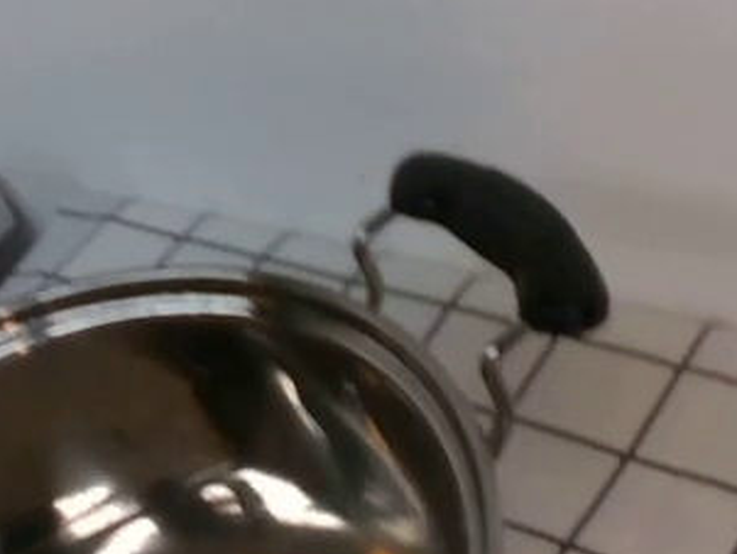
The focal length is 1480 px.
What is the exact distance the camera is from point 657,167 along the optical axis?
0.487 m

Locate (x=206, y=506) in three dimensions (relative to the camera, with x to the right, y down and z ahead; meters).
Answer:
(-0.052, 0.073, 0.471)

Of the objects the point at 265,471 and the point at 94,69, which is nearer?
the point at 265,471

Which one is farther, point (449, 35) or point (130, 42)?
point (130, 42)

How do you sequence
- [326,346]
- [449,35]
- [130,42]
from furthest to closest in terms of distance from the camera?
[130,42]
[449,35]
[326,346]

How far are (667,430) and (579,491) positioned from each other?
3.7 centimetres

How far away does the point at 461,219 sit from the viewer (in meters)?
0.384

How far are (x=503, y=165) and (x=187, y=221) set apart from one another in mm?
191

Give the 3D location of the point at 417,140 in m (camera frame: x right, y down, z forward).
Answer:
(0.018, -0.050, 0.545)

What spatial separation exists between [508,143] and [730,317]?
0.099 metres

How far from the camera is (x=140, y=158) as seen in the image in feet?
2.168

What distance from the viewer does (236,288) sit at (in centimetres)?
42.1

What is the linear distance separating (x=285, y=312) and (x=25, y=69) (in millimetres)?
298

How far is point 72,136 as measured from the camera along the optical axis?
680mm

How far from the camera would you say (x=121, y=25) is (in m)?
0.594

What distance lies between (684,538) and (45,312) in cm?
20.6

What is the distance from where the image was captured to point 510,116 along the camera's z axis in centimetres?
50.8

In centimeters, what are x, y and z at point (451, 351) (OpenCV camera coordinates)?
(3.1, 2.8, 55.5)

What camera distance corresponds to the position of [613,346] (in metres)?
0.530

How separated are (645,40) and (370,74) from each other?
116 mm

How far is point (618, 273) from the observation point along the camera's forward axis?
53.7cm

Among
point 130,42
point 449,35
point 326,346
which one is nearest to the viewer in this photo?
point 326,346

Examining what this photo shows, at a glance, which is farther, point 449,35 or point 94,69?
point 94,69
